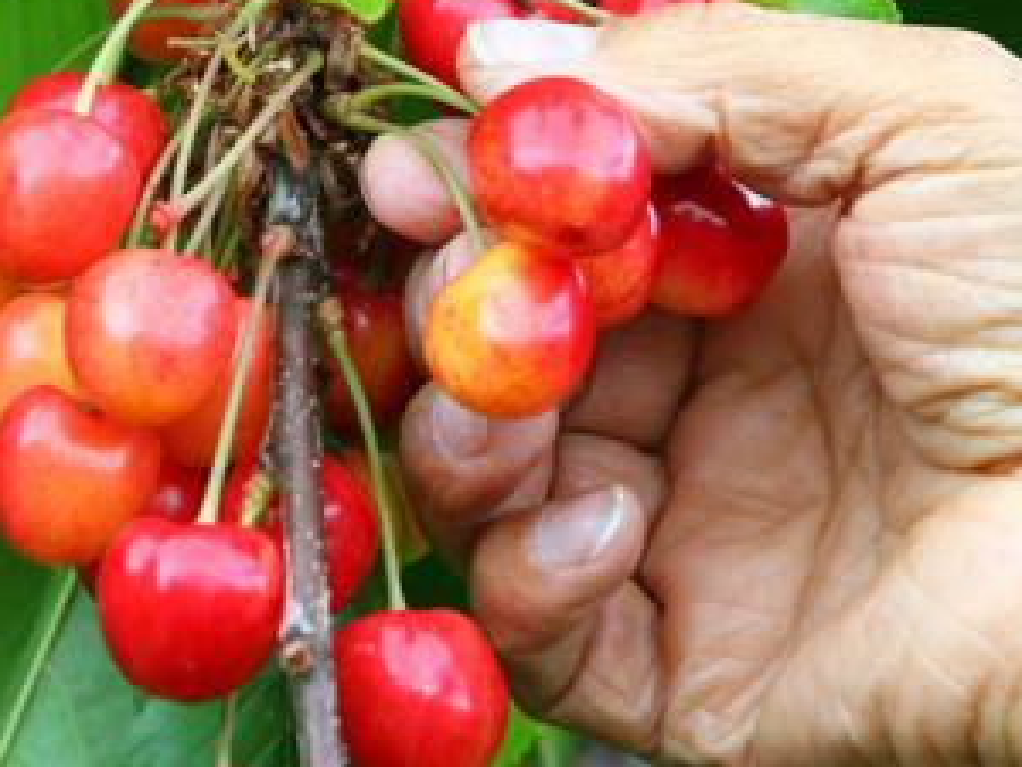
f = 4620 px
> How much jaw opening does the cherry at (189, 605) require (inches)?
0.8
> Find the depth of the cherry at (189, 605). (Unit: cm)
48.8
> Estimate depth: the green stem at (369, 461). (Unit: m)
0.528
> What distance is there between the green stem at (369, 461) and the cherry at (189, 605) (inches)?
1.8
